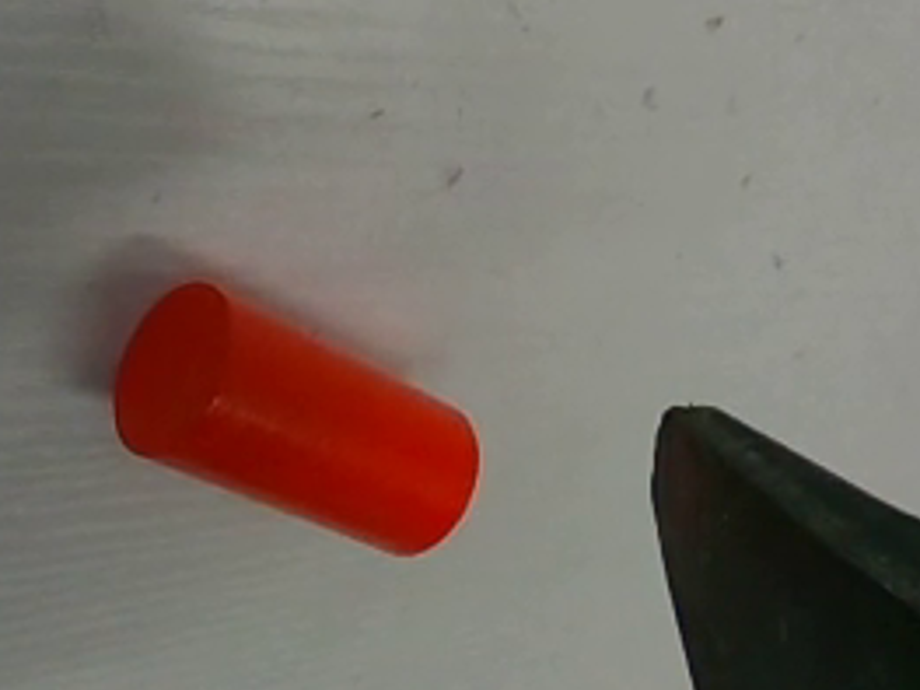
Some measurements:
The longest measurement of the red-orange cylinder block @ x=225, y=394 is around 5.4 cm.
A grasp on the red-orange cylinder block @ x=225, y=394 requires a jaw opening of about 2.2 cm.
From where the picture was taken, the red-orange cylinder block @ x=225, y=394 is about 17.2 cm away.
